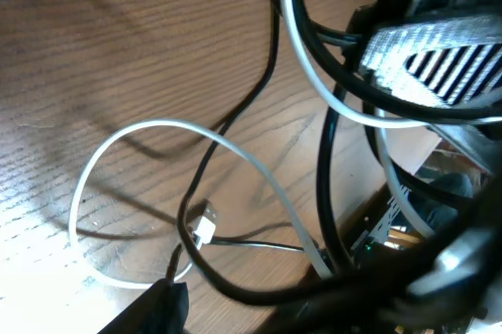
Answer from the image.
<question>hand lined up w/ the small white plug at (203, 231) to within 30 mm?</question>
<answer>No.</answer>
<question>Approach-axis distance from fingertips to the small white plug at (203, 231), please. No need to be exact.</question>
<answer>Approximately 126 mm.</answer>
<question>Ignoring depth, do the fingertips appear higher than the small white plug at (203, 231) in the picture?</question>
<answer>No.</answer>
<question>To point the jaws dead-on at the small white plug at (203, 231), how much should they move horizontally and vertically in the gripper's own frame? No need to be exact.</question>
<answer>34 mm left / 64 mm down.</answer>
